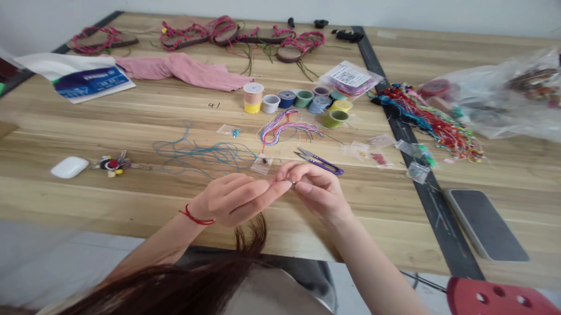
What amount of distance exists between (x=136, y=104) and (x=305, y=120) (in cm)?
48.8

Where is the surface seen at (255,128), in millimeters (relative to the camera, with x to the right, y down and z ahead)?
(-69, -102, 376)

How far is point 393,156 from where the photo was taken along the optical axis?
420mm

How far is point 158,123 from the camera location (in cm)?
32.3

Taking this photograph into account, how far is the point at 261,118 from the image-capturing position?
1.303ft

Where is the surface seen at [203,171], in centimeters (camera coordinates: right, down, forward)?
(-17.3, 4.0, 29.5)

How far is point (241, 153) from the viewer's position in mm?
332

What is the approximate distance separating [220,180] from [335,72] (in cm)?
40.8

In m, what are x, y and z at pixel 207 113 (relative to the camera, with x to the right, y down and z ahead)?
(-0.203, -0.166, 0.369)

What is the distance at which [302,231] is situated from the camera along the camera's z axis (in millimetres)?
283

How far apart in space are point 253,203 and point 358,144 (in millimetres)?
372

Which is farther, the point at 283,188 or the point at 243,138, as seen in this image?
the point at 243,138

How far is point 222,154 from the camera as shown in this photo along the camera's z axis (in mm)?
323

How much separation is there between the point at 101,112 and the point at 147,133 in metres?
0.178

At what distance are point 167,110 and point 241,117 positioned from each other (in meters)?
0.211

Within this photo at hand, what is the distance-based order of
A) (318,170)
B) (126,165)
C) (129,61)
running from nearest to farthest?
(318,170)
(126,165)
(129,61)

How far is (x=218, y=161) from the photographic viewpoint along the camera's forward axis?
0.310 meters

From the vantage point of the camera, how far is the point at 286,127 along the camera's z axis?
0.396 metres

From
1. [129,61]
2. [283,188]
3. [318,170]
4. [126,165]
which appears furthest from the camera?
[129,61]

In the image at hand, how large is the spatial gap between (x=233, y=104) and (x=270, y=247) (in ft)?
1.499

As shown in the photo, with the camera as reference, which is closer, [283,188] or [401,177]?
[283,188]

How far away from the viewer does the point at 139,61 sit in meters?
0.380
